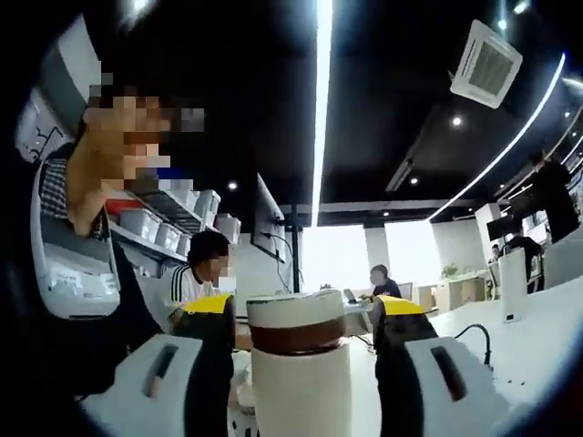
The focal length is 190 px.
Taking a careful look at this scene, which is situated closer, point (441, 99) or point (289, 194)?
point (441, 99)

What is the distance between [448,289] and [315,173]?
3048 mm

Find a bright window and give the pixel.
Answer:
(333, 257)

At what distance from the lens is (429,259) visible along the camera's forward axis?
4.147m

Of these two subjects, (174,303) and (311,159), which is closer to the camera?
(174,303)

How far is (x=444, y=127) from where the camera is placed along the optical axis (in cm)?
208.9

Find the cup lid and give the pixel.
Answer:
[296,309]

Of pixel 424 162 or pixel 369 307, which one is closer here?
pixel 369 307

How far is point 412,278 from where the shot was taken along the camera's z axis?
156.94 inches

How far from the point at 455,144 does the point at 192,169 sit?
15.236ft

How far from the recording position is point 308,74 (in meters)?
1.685

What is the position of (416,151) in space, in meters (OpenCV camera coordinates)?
(1.898, -1.010, 2.657)

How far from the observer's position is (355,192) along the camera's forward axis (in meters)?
3.886

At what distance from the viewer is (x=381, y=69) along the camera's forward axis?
5.041 feet

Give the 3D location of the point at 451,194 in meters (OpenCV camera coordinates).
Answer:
(3.787, -0.466, 3.782)

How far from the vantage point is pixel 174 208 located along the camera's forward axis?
5.885ft

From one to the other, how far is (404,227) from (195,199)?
4.892 meters

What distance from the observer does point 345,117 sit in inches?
87.90

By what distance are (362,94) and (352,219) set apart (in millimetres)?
3381
